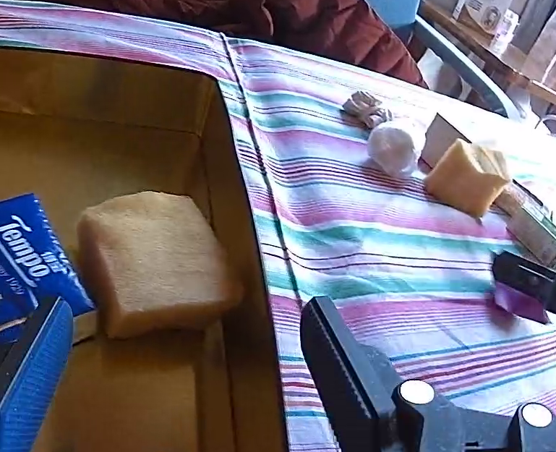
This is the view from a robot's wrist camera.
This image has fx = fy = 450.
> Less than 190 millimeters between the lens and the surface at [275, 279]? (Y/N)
N
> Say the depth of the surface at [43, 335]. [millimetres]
90 millimeters, roughly.
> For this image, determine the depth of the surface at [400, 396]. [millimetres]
That's 81 millimeters.
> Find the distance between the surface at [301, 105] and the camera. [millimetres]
Roughly 419 millimeters.
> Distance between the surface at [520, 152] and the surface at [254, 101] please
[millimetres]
Around 451 millimeters.
